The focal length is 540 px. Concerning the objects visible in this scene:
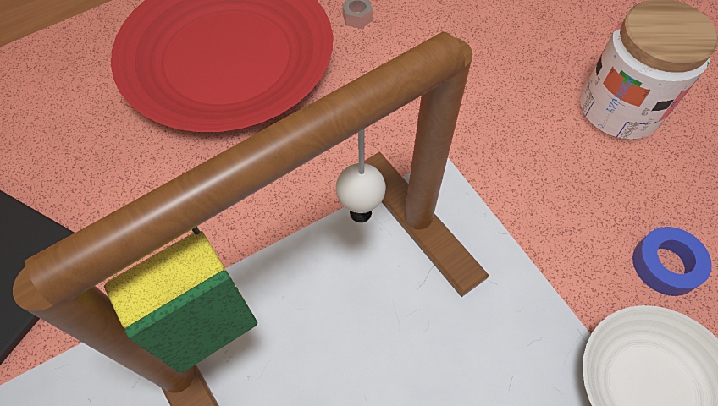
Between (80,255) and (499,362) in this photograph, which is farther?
(499,362)

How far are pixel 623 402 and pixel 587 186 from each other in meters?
0.200

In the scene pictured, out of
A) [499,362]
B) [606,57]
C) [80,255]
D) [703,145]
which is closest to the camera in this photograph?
[80,255]

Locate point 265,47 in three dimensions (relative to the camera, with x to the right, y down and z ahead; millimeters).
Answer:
(-106, -175, 613)

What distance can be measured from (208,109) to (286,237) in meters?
0.170

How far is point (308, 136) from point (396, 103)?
5.4 centimetres

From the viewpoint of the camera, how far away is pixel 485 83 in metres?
0.591

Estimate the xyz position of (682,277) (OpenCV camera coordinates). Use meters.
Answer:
(0.275, 0.064, 0.460)

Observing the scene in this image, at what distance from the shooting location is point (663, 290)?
1.537 ft

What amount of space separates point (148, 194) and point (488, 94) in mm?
418

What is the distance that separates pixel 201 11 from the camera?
63.8 cm

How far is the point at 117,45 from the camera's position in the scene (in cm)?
59.1

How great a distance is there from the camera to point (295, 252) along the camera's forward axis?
0.494 meters

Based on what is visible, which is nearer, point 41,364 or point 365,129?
point 41,364

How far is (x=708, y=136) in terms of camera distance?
0.554 m

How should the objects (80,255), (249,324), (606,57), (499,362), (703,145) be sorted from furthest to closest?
(703,145) > (606,57) > (499,362) > (249,324) > (80,255)

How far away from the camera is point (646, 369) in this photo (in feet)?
1.437

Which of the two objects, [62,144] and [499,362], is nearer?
[499,362]

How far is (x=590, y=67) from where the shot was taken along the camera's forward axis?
60.1 centimetres

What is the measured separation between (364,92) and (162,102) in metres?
0.349

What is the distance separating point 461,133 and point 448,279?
0.165 m

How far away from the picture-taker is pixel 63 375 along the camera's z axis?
443mm

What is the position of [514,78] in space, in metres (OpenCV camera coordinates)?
(0.170, -0.137, 0.594)
